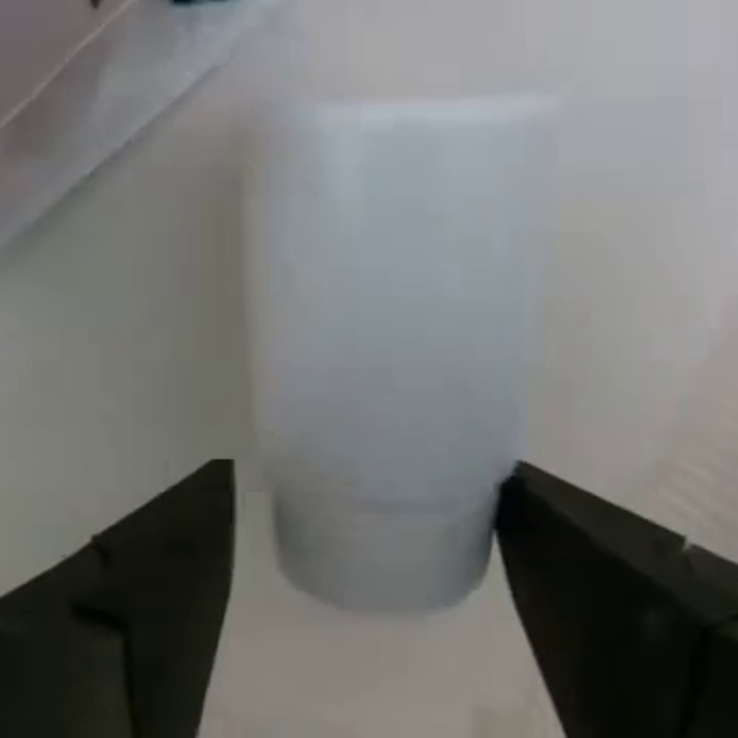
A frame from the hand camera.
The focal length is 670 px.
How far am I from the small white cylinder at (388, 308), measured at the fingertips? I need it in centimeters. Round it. 4 cm.
